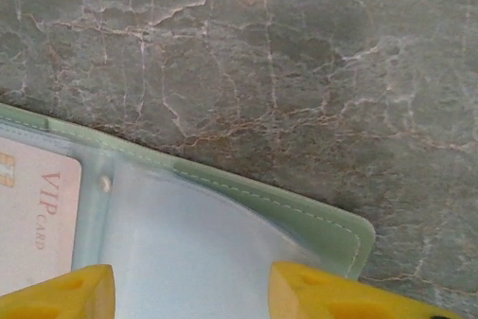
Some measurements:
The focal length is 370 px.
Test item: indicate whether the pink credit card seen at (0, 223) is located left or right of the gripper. left
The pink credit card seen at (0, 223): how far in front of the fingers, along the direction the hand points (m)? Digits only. 0.042
